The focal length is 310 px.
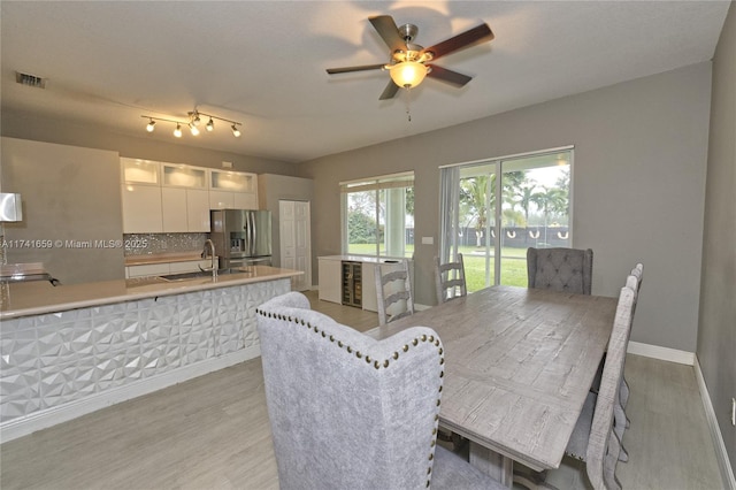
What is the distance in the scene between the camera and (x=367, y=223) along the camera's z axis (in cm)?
579

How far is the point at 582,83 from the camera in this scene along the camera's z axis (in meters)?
3.09

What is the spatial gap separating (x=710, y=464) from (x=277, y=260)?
19.0ft

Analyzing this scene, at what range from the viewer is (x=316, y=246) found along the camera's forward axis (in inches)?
261

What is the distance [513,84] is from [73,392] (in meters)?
4.47

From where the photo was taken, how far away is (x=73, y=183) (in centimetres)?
384

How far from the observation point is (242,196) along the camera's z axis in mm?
5676

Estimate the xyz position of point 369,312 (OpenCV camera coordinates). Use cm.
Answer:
(3, 104, 480)

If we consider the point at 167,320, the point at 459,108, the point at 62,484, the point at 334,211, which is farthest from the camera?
the point at 334,211

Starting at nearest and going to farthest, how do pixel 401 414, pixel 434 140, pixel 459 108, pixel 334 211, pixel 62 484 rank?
pixel 401 414, pixel 62 484, pixel 459 108, pixel 434 140, pixel 334 211

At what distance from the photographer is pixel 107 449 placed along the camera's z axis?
189 centimetres

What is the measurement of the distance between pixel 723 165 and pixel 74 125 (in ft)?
22.1

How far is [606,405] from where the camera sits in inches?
40.0

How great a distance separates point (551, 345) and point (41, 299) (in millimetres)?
3122

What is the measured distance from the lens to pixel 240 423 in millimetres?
2123

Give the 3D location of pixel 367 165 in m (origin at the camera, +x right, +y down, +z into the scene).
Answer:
(-0.01, -1.42, 5.53)

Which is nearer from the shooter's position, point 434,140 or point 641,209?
point 641,209

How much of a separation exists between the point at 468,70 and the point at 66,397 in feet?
13.3

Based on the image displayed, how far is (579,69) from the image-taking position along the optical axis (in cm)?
281

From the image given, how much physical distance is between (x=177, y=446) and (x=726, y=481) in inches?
118

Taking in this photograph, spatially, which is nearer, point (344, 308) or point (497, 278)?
point (497, 278)

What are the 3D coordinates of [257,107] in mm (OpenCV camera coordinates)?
(-1289, -1596, 3619)

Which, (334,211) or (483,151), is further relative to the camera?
(334,211)
